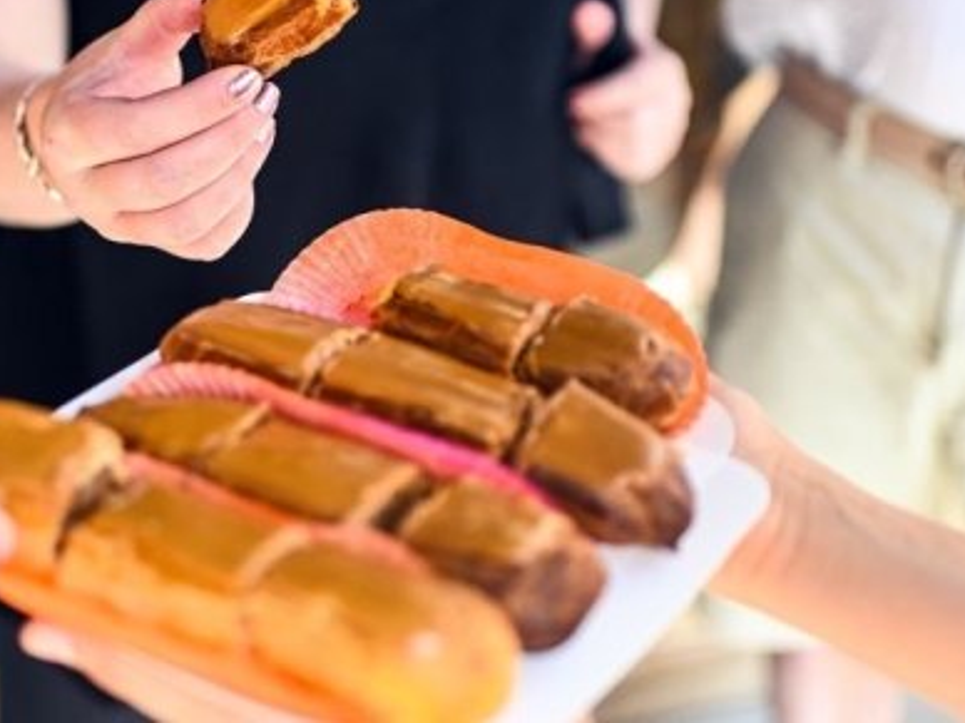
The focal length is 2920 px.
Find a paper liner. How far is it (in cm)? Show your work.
Pixel: (466, 254)
Opposite edges: (307, 249), (690, 329)
Size in the image = √((690 − 307)² + (329 − 249)²) = 391 px
True size ≈ 13.0 cm
Depth = focal length × true size / size in the image = 2920 × 13.0 / 391 = 97.1 cm
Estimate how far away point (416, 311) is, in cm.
92.2
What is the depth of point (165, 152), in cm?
98.0
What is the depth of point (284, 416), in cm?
86.2
